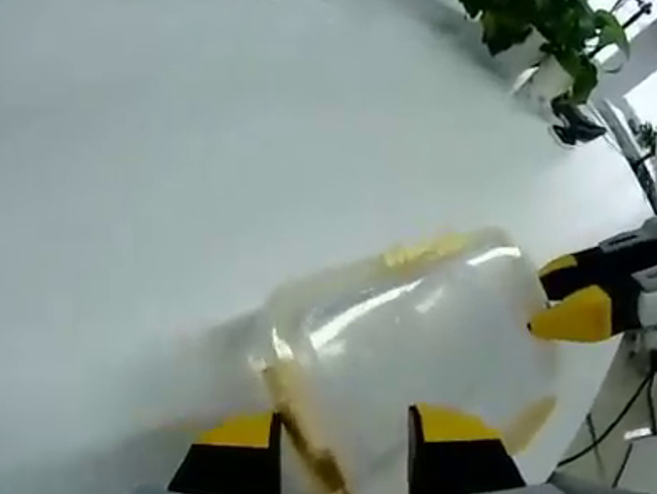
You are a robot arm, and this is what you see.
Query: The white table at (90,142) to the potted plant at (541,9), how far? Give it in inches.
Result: Approximately 24.3 in
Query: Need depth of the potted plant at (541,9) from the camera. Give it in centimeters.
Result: Approximately 39.4 cm
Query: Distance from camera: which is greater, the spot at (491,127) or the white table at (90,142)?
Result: The spot at (491,127)
